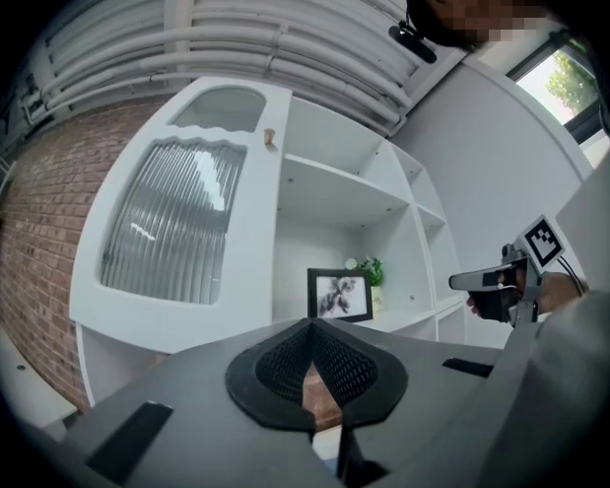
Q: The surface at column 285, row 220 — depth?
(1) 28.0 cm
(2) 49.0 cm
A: 2
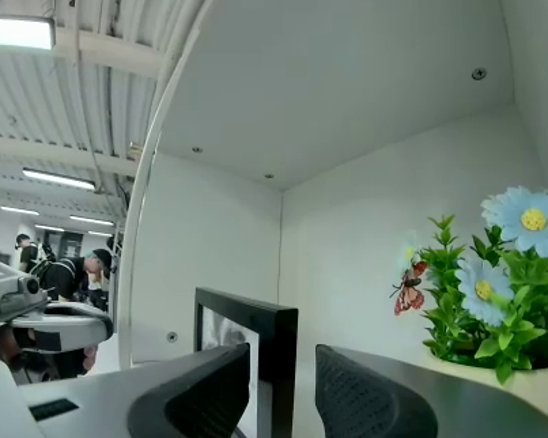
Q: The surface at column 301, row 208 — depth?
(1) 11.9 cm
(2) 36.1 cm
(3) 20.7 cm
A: 2
